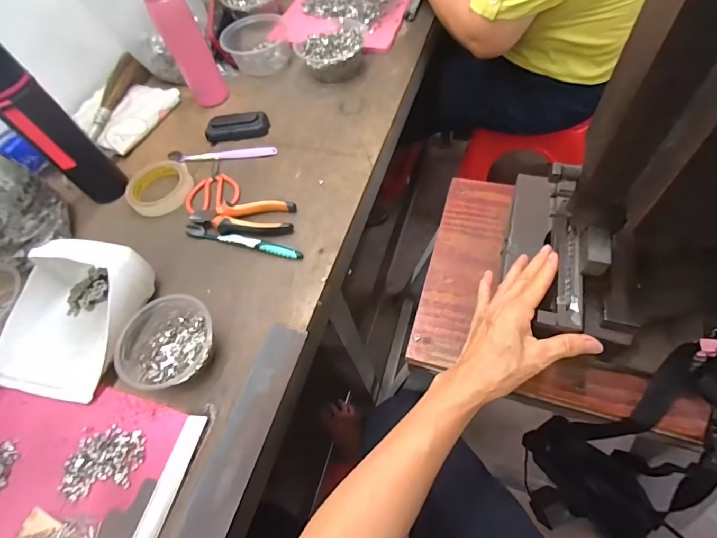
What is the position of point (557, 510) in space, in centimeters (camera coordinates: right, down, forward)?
(33.2, 39.8, 66.9)

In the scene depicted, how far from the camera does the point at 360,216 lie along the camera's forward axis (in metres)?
0.582

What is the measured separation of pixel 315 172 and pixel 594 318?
42.5 cm

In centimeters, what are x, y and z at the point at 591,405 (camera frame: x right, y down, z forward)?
(25.5, 14.8, 43.2)

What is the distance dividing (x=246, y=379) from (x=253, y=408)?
0.036 m

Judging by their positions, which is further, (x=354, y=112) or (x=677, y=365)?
(x=354, y=112)

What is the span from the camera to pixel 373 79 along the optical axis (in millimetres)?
718

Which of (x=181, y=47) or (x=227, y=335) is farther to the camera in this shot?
(x=181, y=47)

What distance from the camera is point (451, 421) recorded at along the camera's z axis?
0.344 metres

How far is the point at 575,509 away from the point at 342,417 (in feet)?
1.619

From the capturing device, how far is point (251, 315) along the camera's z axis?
51.0 cm

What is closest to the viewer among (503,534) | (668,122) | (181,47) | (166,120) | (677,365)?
(668,122)

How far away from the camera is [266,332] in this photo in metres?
0.494

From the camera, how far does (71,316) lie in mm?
531

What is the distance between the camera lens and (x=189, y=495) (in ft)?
1.365

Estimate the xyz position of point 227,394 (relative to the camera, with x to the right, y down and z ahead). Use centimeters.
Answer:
(-14.9, 14.1, 46.4)

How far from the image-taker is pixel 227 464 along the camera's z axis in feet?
1.389

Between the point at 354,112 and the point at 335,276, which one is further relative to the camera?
the point at 354,112

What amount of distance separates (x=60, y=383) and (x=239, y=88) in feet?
1.869

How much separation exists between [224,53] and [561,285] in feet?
2.419

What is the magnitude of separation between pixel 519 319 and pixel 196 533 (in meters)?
0.367

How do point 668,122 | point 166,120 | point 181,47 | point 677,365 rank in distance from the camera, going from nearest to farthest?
point 668,122
point 677,365
point 181,47
point 166,120

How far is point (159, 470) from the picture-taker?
425 millimetres
